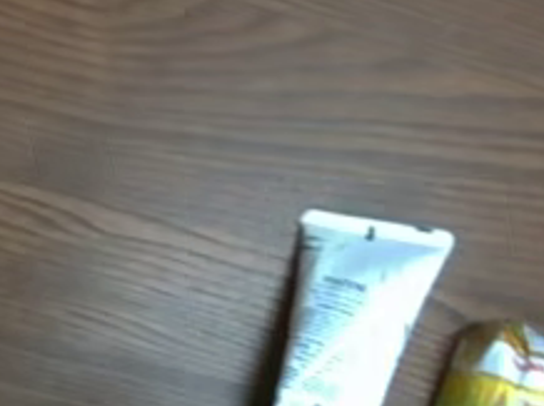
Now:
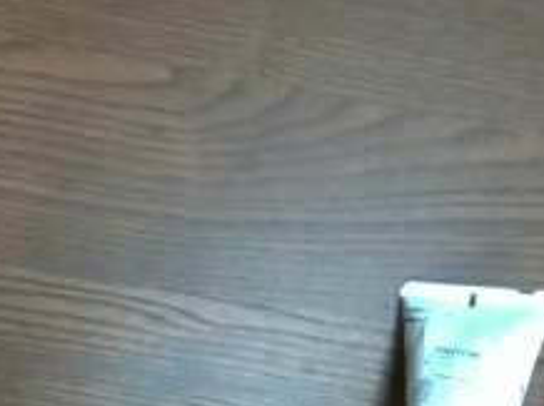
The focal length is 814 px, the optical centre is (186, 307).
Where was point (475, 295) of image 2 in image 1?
[373, 228]
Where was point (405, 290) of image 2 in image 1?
[306, 217]
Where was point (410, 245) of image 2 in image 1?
[318, 172]
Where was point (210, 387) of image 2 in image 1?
[94, 297]
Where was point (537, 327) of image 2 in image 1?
[429, 267]
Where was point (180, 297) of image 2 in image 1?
[74, 202]
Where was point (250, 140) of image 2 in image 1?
[164, 45]
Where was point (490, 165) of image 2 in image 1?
[412, 98]
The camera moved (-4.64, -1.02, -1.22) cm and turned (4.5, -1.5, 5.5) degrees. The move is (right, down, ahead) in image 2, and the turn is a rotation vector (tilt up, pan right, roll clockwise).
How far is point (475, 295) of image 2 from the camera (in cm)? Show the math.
Match in image 1: (373, 228)
Lens distortion: small
Without the rotation = (373, 228) rotated by (-4.5, 1.5, -5.5) degrees = (389, 273)
Parallax in x = 389 - 475 = -86 px
Pixels from centre = 389 - 186 = 203 px
Depth = (focal length * move right - pixels from centre * move ahead) / parallax = (814 * (-4.64) - 203 * (-1.22)) / (-86) = (-3776.96 - (-247.66)) / (-86) = -3529.3 / (-86) = 41.0 cm
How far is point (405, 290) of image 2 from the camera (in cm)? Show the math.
Match in image 1: (306, 217)
Lens distortion: small
Without the rotation = (306, 217) rotated by (-4.5, 1.5, -5.5) degrees = (321, 269)
Parallax in x = 321 - 405 = -84 px
Pixels from centre = 321 - 186 = 135 px
Depth = (focal length * move right - pixels from centre * move ahead) / parallax = (814 * (-4.64) - 135 * (-1.22)) / (-84) = (-3776.96 - (-164.7)) / (-84) = -3612.26 / (-84) = 43.0 cm
